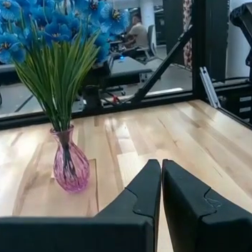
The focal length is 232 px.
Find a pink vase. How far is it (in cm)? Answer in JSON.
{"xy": [71, 165], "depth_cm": 37.4}
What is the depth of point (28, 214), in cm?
35.2
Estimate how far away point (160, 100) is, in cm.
78.1
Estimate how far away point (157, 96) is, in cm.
81.1
